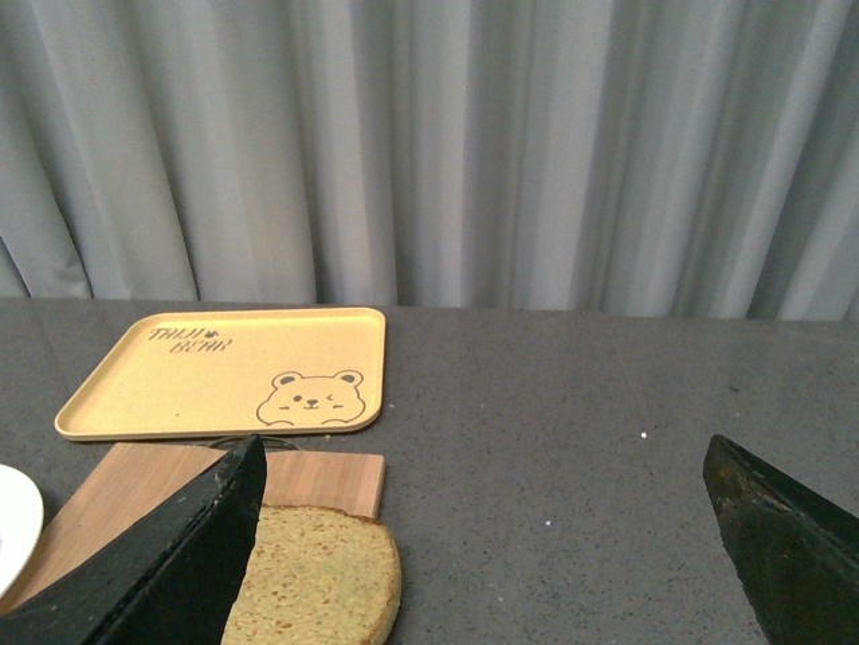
### Tell me the along-axis distance from the gripper's tips to the plate at (x=22, y=511). Give it in m.
Around 0.197 meters forward.

### For alignment with the plate at (x=22, y=511), how should the TCP move across and up or down in its own frame? Give it in m.
0.313 meters left and 0.246 meters down, roughly.

